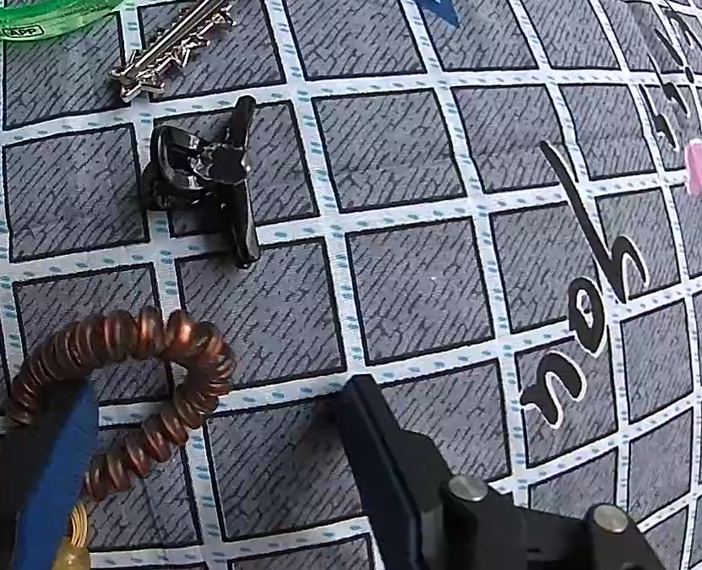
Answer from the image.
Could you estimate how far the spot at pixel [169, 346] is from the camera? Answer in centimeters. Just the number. 10.5
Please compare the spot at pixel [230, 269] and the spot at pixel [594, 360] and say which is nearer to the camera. spot at pixel [230, 269]
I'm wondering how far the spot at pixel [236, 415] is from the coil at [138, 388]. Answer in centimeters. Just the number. 2.5
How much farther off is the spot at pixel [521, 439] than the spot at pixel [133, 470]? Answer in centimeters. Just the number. 2.7
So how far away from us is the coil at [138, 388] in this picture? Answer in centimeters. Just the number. 11.7
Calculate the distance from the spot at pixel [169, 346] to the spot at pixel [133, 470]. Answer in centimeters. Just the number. 3.6
